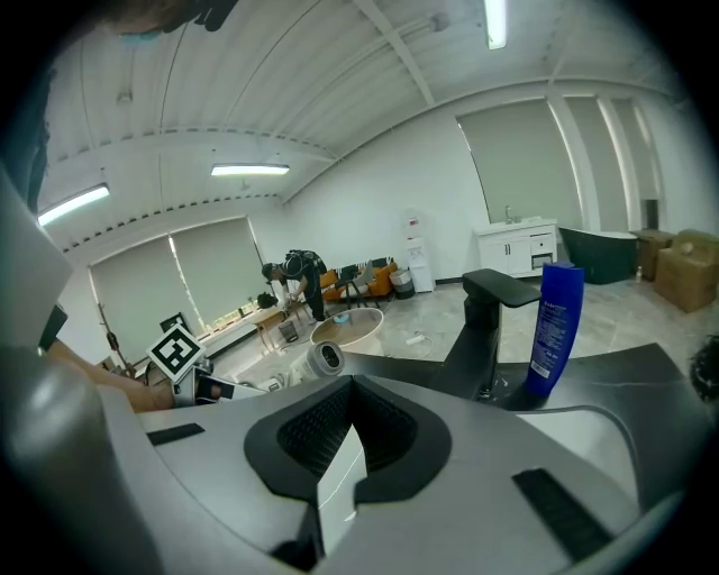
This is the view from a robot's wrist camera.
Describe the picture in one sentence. A wide fisheye view over a gripper shows a bright white room with a person bending over in the background, furniture along the walls and a dark counter up close.
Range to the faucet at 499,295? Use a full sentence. In this image, the depth of the faucet at 499,295 is roughly 13 cm.
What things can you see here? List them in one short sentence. There is a blue bottle, a black faucet, a black-and-white square marker, a round table, a white cabinet, a dark green bathtub, cardboard boxes and a few people.
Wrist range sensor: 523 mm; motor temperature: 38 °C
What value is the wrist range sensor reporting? The wrist range sensor reads 523 mm.
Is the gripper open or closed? It looks open.
